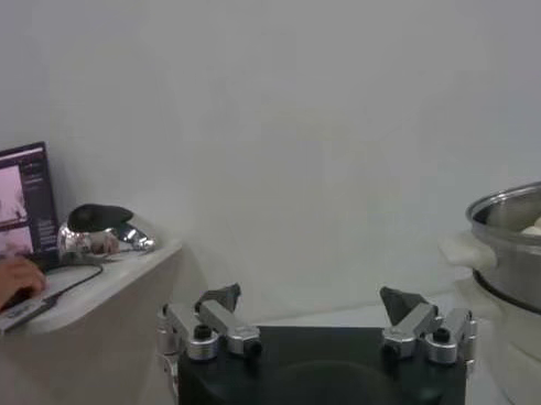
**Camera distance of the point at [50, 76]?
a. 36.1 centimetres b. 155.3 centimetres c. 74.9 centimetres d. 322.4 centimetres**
c

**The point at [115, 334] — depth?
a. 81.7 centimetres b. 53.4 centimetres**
a

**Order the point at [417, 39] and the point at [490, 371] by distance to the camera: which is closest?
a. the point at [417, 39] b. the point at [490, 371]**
b

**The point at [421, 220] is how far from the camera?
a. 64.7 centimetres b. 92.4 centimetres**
a

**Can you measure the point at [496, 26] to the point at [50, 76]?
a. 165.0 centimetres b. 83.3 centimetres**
b

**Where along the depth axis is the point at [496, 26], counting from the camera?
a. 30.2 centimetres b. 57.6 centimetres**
b

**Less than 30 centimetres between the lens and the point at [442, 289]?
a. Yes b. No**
b

